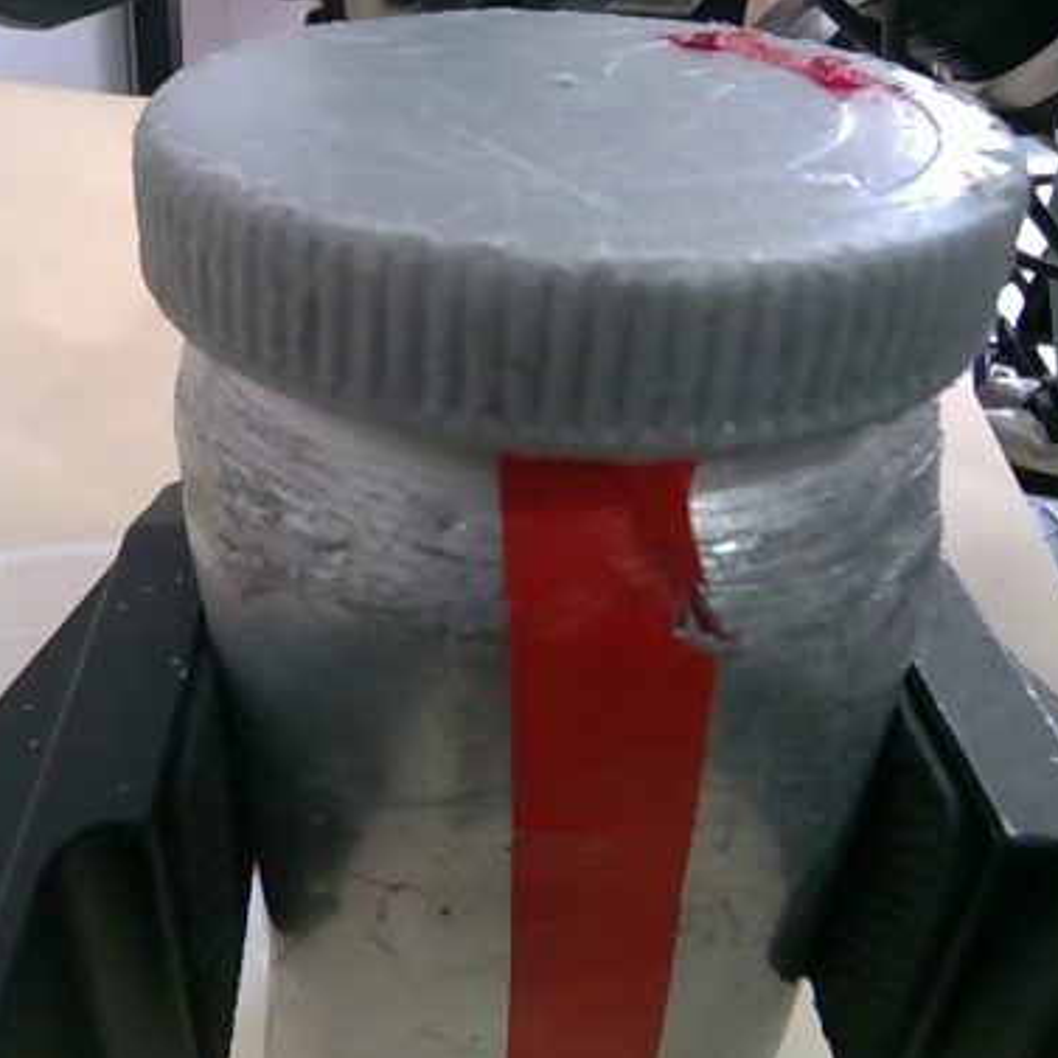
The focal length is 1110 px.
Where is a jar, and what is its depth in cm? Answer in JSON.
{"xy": [568, 677], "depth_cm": 5.6}
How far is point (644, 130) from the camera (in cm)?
6.3
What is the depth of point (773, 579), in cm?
5.6
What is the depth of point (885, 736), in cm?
6.5
